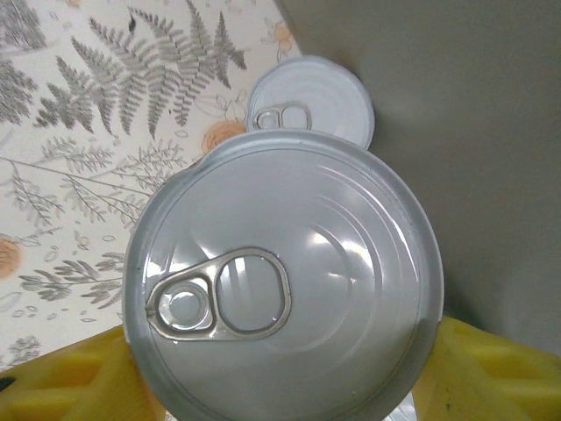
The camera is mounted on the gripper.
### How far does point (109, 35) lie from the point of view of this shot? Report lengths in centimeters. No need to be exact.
25 cm

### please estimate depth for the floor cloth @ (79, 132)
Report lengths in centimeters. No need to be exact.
24 cm

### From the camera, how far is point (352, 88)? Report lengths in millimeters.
199 mm

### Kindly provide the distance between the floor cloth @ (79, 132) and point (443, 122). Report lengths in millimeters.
237 mm

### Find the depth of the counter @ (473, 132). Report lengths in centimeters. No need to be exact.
14 cm

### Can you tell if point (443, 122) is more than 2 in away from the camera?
yes

